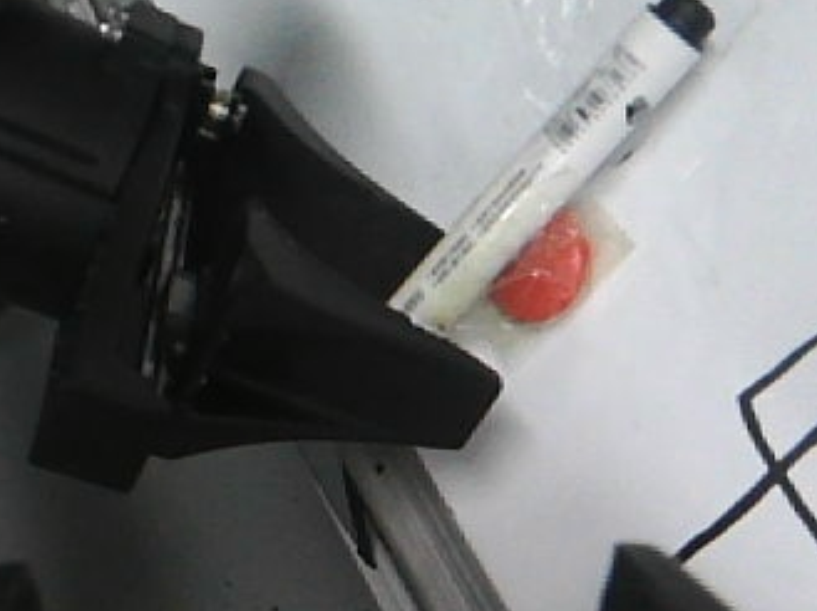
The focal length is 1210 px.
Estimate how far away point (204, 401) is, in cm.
23.7
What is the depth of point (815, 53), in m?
0.26
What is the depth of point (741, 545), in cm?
25.7
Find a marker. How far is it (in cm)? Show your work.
Pixel: (592, 135)
Edge pixels: (533, 142), (583, 186)
Size in the image = sqrt((583 - 533)**2 + (186 - 142)**2) = 67 px
Real size ~ 1.6 cm
Distance from the camera = focal length * real size / size in the image = 1210 * 1.6 / 67 = 28.9 cm
